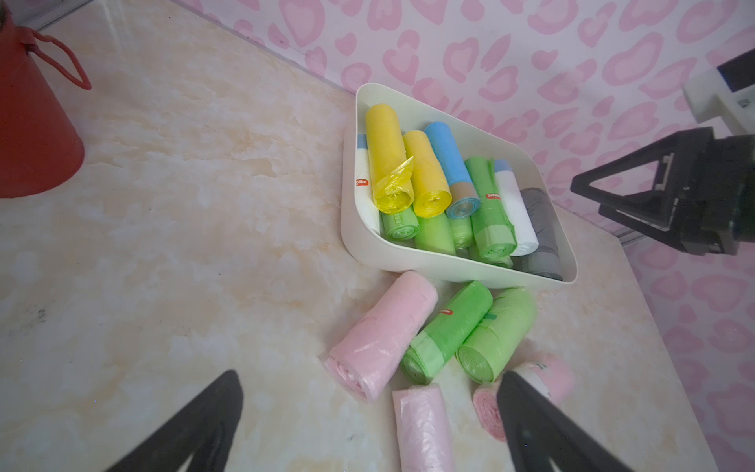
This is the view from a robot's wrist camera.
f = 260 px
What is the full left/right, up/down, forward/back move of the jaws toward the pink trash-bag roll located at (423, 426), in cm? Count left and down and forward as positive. (-4.8, 15.8, 7.4)
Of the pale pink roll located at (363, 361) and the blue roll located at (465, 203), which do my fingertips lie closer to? pale pink roll
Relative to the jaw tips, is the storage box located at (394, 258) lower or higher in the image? higher
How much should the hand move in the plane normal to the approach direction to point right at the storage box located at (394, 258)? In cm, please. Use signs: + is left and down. (-2.8, 6.6)
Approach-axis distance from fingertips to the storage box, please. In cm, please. 18.9
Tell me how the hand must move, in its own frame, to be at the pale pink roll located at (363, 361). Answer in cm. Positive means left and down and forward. (0.6, 11.3, 10.1)
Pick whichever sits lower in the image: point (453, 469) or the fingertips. point (453, 469)
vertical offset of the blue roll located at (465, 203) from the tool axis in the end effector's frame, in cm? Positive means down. 3.5
